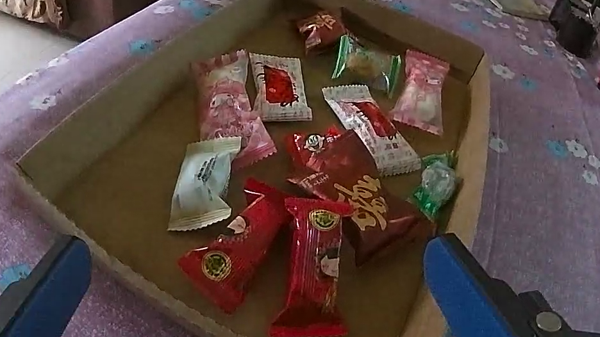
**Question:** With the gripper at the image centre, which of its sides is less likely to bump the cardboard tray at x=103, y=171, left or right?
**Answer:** right

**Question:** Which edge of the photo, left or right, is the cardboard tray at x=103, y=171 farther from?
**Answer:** right

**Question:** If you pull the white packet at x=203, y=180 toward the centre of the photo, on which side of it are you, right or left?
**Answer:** right

